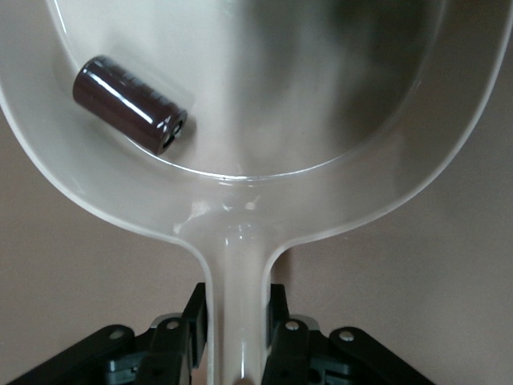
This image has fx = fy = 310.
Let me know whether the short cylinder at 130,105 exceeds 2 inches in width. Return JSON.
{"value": false}
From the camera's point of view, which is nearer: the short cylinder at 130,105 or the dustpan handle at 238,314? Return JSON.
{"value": "dustpan handle"}
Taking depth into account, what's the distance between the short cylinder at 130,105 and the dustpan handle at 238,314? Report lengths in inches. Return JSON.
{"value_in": 4.6}
